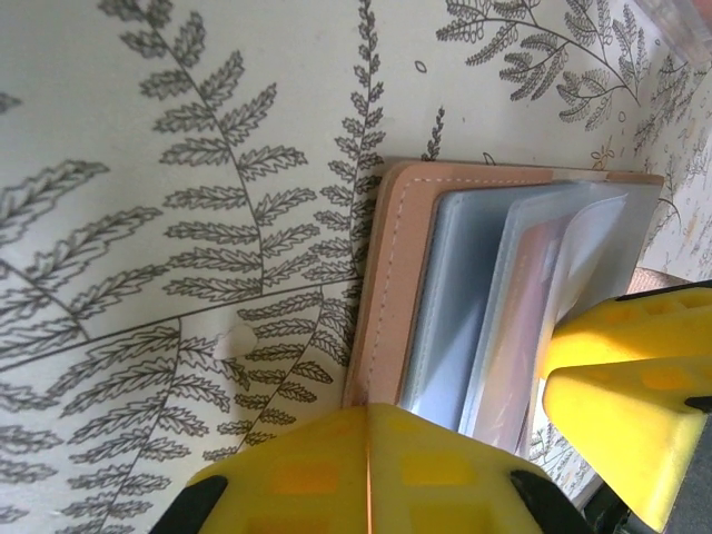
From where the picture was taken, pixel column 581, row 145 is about 130 millimetres away.
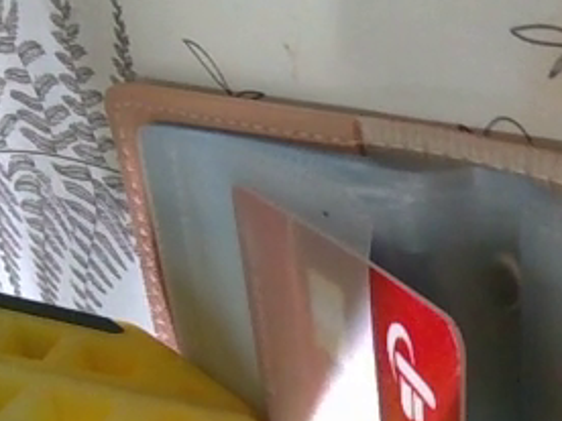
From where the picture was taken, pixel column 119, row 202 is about 162 millimetres away.
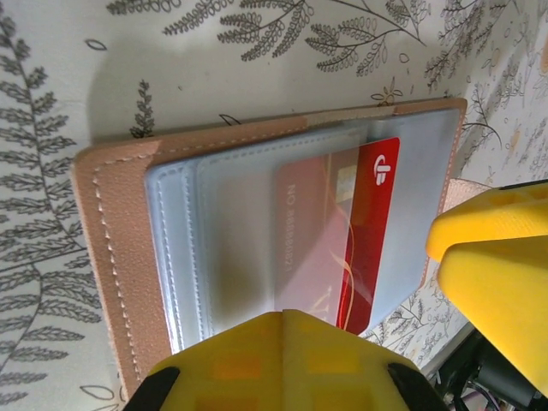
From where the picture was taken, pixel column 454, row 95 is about 155 millimetres away.
